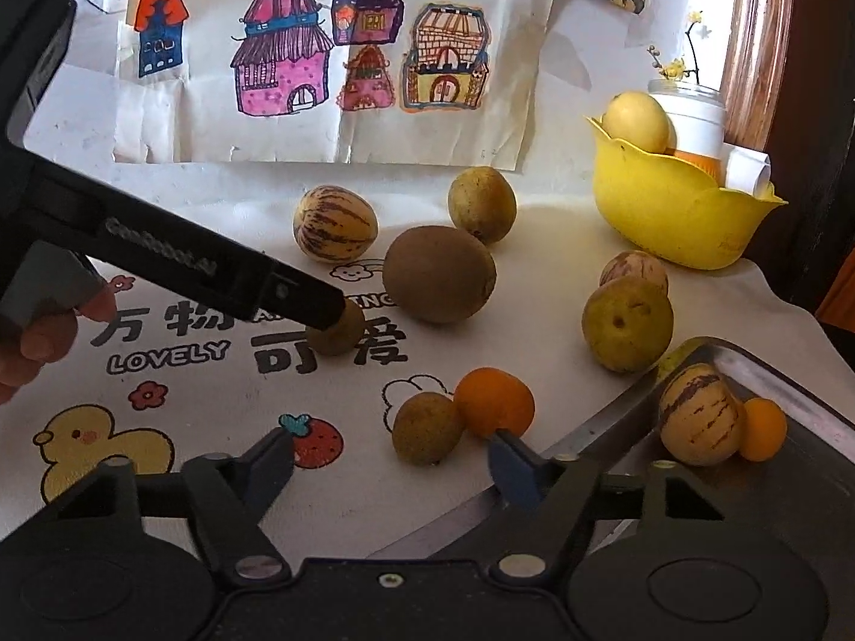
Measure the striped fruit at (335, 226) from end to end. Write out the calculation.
True span ≈ 5.1 cm
Edge pixels: (296, 208), (370, 244)
Span in the image = √((370 - 296)² + (244 - 208)²) = 82 px
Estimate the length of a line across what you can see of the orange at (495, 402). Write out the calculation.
True span ≈ 3.2 cm
Edge pixels: (454, 402), (534, 402)
Span in the image = 534 - 454 = 80 px
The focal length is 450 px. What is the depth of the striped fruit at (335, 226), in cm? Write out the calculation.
Distance from the camera = focal length · true span / span in the image = 450 · 5.1 / 82 = 28.0 cm
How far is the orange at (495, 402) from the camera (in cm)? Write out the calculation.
Distance from the camera = focal length · true span / span in the image = 450 · 3.2 / 80 = 18.0 cm
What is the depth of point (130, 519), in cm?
6.1
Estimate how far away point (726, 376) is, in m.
0.227
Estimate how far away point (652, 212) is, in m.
0.318
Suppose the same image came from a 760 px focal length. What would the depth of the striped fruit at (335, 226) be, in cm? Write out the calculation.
Distance from the camera = focal length · true span / span in the image = 760 · 5.1 / 82 = 47.3 cm
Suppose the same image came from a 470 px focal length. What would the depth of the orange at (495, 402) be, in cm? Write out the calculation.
Distance from the camera = focal length · true span / span in the image = 470 · 3.2 / 80 = 18.8 cm
